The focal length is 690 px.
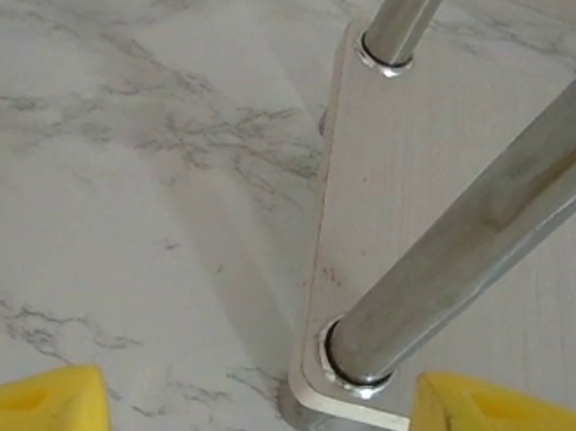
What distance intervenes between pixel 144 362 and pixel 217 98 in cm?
15.6

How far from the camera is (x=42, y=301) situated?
292 millimetres

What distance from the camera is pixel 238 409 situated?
0.963 feet

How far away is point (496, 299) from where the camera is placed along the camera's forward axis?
28.2 centimetres

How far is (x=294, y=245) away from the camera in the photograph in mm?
344

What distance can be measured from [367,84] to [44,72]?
0.555 ft

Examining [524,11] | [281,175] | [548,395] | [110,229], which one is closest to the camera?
[548,395]

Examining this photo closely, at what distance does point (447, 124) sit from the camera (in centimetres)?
32.6

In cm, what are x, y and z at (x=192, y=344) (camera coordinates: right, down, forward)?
(-4.2, 5.7, 30.2)

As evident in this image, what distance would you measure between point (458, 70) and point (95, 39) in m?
0.197

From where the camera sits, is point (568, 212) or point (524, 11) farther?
point (524, 11)

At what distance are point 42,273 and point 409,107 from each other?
0.604 feet

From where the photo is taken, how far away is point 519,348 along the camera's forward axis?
27.3cm

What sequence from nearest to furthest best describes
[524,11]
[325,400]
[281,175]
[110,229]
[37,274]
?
1. [325,400]
2. [37,274]
3. [110,229]
4. [281,175]
5. [524,11]

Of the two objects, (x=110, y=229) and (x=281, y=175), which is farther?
(x=281, y=175)

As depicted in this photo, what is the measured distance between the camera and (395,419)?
0.812ft

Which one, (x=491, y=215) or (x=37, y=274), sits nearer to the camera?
(x=491, y=215)

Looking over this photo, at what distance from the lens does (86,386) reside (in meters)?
0.082

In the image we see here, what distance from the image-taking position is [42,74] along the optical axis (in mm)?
352

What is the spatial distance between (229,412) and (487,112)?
188mm

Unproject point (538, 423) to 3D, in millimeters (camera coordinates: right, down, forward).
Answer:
(27, 23, 76)

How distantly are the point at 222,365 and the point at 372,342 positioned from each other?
9.9cm

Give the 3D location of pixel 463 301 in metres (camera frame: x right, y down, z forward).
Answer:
(0.046, 0.023, 0.185)
